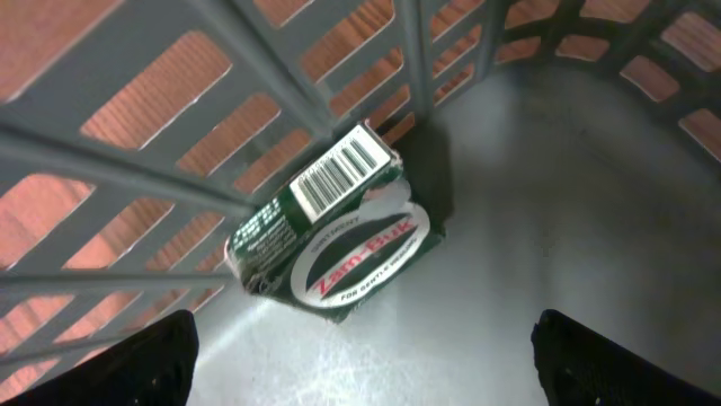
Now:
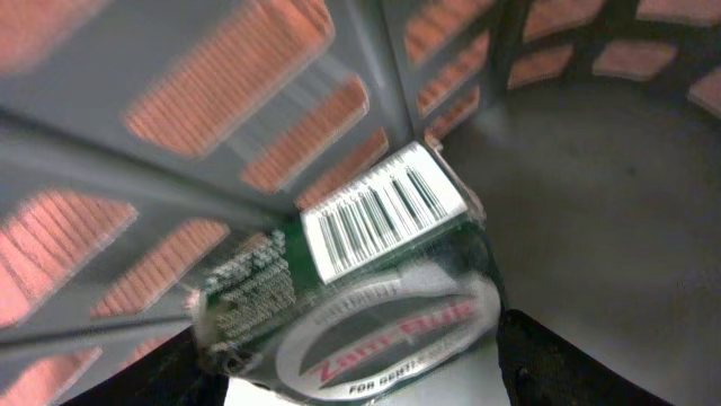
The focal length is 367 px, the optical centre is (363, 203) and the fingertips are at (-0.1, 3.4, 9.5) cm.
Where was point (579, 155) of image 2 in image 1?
[544, 119]
